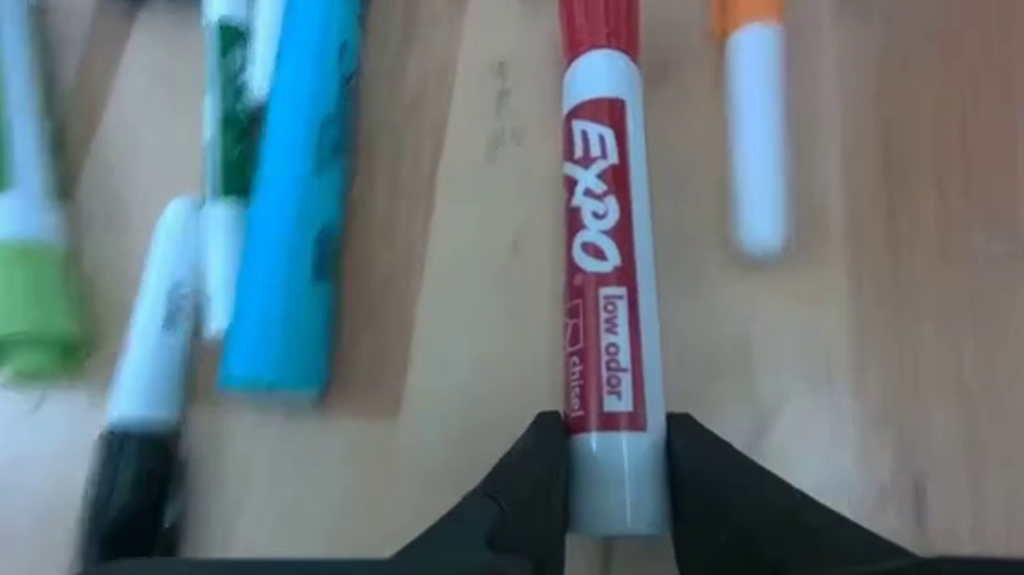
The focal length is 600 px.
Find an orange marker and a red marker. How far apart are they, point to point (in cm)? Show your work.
Orange marker: at (762, 74), depth ≈ 12.0 cm
Red marker: at (616, 409), depth ≈ 9.5 cm
Gap in the image plane ≈ 7.2 cm
Depth gap = 12.0 − 9.5 = 2.5 cm
Distance = √(gap in the image plane² + depth gap²) = √(7.2² + 2.5²) = 7.6 cm
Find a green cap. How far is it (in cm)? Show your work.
Pixel: (30, 341)
Edge pixels: (29, 242), (29, 379)
Span in the image = 379 − 242 = 137 px
Real span ≈ 2.8 cm
Depth = focal length × real span / span in the image = 600 × 2.8 / 137 = 12.3 cm
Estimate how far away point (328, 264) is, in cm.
11.7
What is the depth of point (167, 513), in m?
0.110
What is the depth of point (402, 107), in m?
0.137
